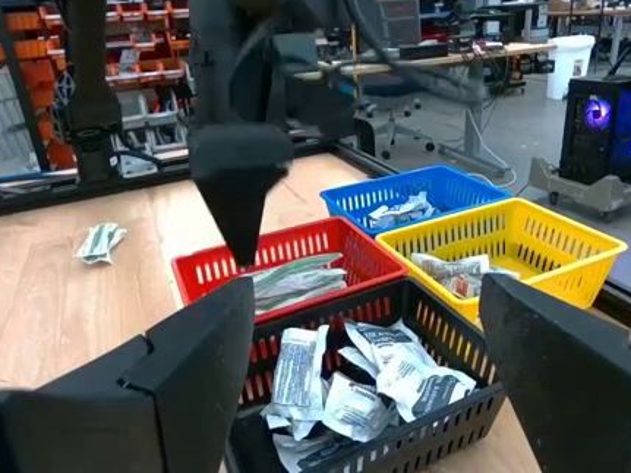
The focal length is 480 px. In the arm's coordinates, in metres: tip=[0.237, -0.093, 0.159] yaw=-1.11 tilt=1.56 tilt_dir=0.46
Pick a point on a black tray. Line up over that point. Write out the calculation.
Black tray: at (464, 394)
Spot straight below the gripper: below the picture
Gap right in the picture ~ 0.058 m
Gap up in the picture ~ 0.108 m
Picture right, in the arm's axes = (cos(yaw), sin(yaw)) = (cos(-1.11), sin(-1.11)) = (0.445, -0.896)
Picture up, in the arm's axes = (-sin(yaw), cos(yaw)) = (0.896, 0.445)
Move = gap right * picture right + gap up * picture up = 0.058 * (0.445, -0.896) + 0.108 * (0.896, 0.445) = (0.123, -0.004) m
Target = tip + move = (0.237, -0.093) + (0.123, -0.004) = (0.360, -0.097) m
Length of the move = sqrt(0.123**2 + (-0.004)**2) = 0.123 m
Lined up before the move (within 0.02 m)? 0.123 >= 0.02, so no
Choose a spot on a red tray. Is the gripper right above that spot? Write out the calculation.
Red tray: at (201, 271)
Spot straight below the gripper: below the picture
Gap right in the picture ~ -0.115 m
Gap up in the picture ~ 0.243 m
Picture right, in the arm's axes = (cos(yaw), sin(yaw)) = (cos(-1.11), sin(-1.11)) = (0.445, -0.896)
Picture up, in the arm's axes = (-sin(yaw), cos(yaw)) = (0.896, 0.445)
Move = gap right * picture right + gap up * picture up = -0.115 * (0.445, -0.896) + 0.243 * (0.896, 0.445) = (0.167, 0.211) m
Target = tip + move = (0.237, -0.093) + (0.167, 0.211) = (0.404, 0.118) m
Length of the move = sqrt(0.167**2 + 0.211**2) = 0.269 m
Lined up (within 0.02 m)? 0.269 >= 0.02, so no
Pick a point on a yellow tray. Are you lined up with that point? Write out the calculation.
Yellow tray: at (510, 252)
Spot straight below the gripper: below the picture
Gap right in the picture ~ 0.152 m
Gap up in the picture ~ 0.294 m
Picture right, in the arm's axes = (cos(yaw), sin(yaw)) = (cos(-1.11), sin(-1.11)) = (0.445, -0.896)
Picture up, in the arm's axes = (-sin(yaw), cos(yaw)) = (0.896, 0.445)
Move = gap right * picture right + gap up * picture up = 0.152 * (0.445, -0.896) + 0.294 * (0.896, 0.445) = (0.331, -0.005) m
Target = tip + move = (0.237, -0.093) + (0.331, -0.005) = (0.568, -0.098) m
Length of the move = sqrt(0.331**2 + (-0.005)**2) = 0.331 m
Lined up (within 0.02 m)? 0.331 >= 0.02, so no
